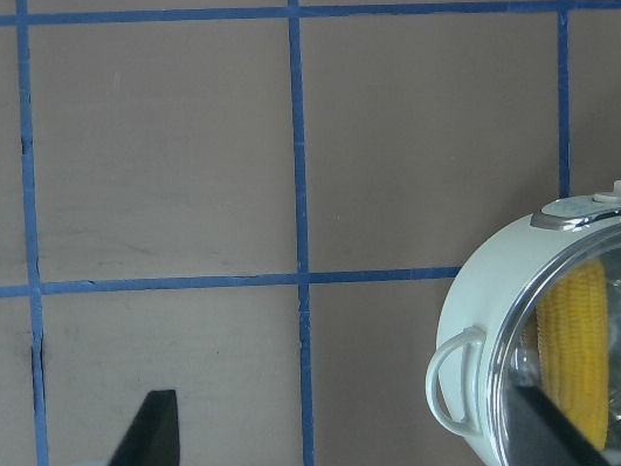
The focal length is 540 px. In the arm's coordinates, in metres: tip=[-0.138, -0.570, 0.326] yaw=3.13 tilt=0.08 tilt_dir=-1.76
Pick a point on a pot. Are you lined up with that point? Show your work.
Pot: pixel (518, 326)
Where the gripper would land: (305, 261)
Error right in the picture ~ 0.140 m
Error up in the picture ~ -0.030 m
Picture right, in the arm's axes = (cos(yaw), sin(yaw)) = (cos(3.13), sin(3.13)) = (-1.000, 0.012)
Picture up, in the arm's axes = (-sin(yaw), cos(yaw)) = (-0.012, -1.000)
Move = error right * picture right + error up * picture up = 0.140 * (-1.000, 0.012) + (-0.030) * (-0.012, -1.000) = (-0.140, 0.032) m
New position = tip + move = (-0.138, -0.570) + (-0.140, 0.032) = (-0.278, -0.538) m
Length of the move = sqrt((-0.140)**2 + 0.032**2) = 0.144 m
Lined up (within 0.02 m)? 0.144 >= 0.02, so no
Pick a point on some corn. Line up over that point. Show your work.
Corn: pixel (572, 309)
Where the gripper would land: (305, 261)
Error right in the picture ~ 0.193 m
Error up in the picture ~ -0.027 m
Picture right, in the arm's axes = (cos(yaw), sin(yaw)) = (cos(3.13), sin(3.13)) = (-1.000, 0.012)
Picture up, in the arm's axes = (-sin(yaw), cos(yaw)) = (-0.012, -1.000)
Move = error right * picture right + error up * picture up = 0.193 * (-1.000, 0.012) + (-0.027) * (-0.012, -1.000) = (-0.193, 0.029) m
New position = tip + move = (-0.138, -0.570) + (-0.193, 0.029) = (-0.331, -0.541) m
Length of the move = sqrt((-0.193)**2 + 0.029**2) = 0.195 m
Lined up before moving (within 0.02 m)? 0.195 >= 0.02, so no
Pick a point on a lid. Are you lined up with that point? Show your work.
Lid: pixel (582, 337)
Where the gripper would land: (305, 261)
Error right in the picture ~ 0.202 m
Error up in the picture ~ -0.048 m
Picture right, in the arm's axes = (cos(yaw), sin(yaw)) = (cos(3.13), sin(3.13)) = (-1.000, 0.012)
Picture up, in the arm's axes = (-sin(yaw), cos(yaw)) = (-0.012, -1.000)
Move = error right * picture right + error up * picture up = 0.202 * (-1.000, 0.012) + (-0.048) * (-0.012, -1.000) = (-0.201, 0.050) m
New position = tip + move = (-0.138, -0.570) + (-0.201, 0.050) = (-0.339, -0.520) m
Length of the move = sqrt((-0.201)**2 + 0.050**2) = 0.207 m
Lined up (within 0.02 m)? 0.207 >= 0.02, so no
